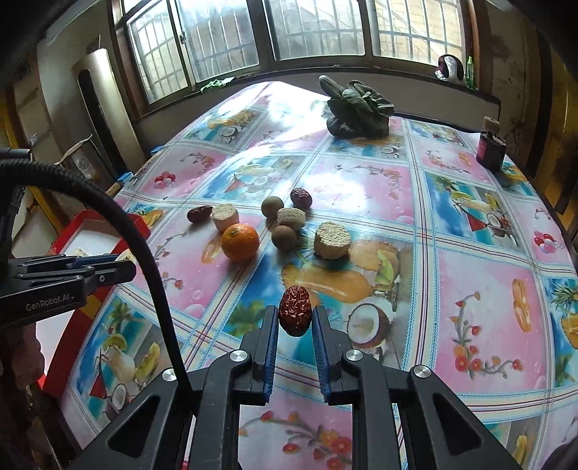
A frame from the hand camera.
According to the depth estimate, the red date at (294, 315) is 4.7 inches from the camera.
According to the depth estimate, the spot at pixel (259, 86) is 18.0 inches from the camera.
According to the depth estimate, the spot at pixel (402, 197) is 8.8 inches from the camera.
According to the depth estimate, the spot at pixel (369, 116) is 12.9 inches from the camera.
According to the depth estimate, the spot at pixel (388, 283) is 6.3 inches from the camera.
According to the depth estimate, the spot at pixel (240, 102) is 16.7 inches from the camera.
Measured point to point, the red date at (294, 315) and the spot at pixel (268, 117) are 17.3 inches apart.
